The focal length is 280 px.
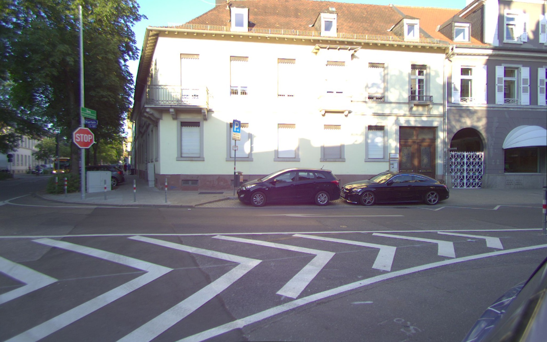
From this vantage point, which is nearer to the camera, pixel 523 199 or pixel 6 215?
pixel 6 215

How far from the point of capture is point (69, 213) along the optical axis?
910cm

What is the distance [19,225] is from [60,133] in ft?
33.8

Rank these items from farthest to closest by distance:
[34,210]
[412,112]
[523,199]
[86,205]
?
[412,112] > [523,199] > [86,205] > [34,210]

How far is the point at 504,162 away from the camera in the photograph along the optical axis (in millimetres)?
17435

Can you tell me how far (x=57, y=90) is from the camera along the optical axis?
61.7 ft

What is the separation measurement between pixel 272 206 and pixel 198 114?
7.24 meters

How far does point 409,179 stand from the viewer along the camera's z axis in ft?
40.7

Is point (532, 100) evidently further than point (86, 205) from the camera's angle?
Yes

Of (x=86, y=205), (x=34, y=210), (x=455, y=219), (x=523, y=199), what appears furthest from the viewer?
(x=523, y=199)

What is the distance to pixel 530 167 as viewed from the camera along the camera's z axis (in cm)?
1928

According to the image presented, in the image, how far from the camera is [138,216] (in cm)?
846

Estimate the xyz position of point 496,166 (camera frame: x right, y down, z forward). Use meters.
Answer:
(13.91, -0.10, 17.38)

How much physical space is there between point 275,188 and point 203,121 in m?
6.55

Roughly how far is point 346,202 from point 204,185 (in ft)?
25.2

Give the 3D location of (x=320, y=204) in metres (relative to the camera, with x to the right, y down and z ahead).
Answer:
(2.07, 1.47, 11.68)

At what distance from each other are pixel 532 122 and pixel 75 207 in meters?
25.0

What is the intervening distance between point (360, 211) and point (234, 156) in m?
8.29

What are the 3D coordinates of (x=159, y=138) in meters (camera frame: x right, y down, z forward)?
(-6.23, -1.56, 15.90)

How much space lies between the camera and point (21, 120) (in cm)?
3348

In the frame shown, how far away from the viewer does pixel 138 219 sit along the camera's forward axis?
8.00 metres

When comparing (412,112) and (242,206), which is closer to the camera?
(242,206)

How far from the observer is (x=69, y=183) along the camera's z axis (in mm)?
14929
